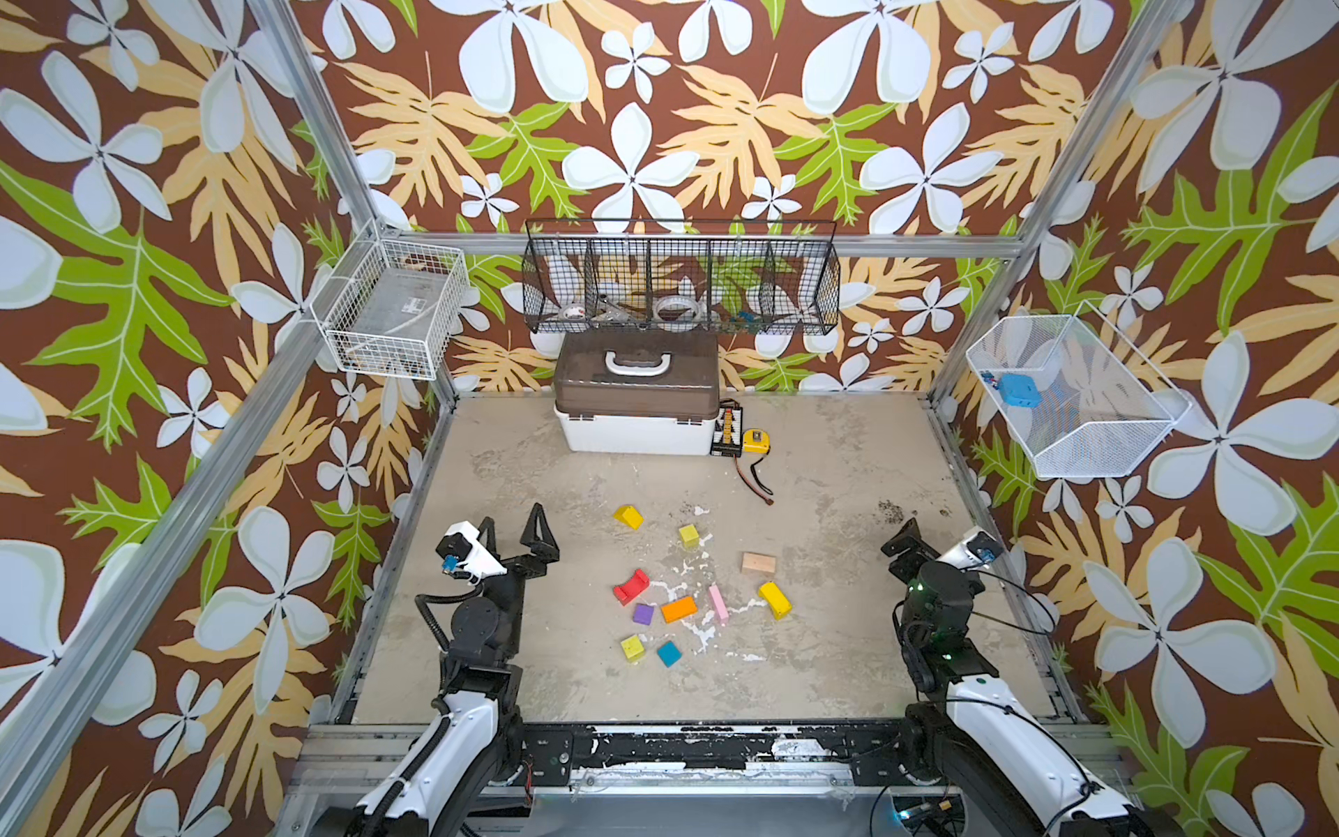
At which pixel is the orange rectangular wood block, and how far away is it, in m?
(675, 611), 0.896 m
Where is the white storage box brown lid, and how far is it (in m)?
(619, 390), 0.955 m
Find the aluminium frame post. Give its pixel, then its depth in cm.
(1045, 223), 90.5 cm
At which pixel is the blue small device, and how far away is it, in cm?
(1022, 390), 87.7 cm
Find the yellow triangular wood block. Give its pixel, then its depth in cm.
(627, 513), 100.4 cm
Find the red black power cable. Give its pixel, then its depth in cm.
(763, 489), 105.6 cm
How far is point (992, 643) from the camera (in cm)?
86.9
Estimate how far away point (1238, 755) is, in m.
0.595
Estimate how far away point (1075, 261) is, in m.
0.853
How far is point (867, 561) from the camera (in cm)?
96.2
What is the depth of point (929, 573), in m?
0.654
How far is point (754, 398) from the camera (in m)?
1.237
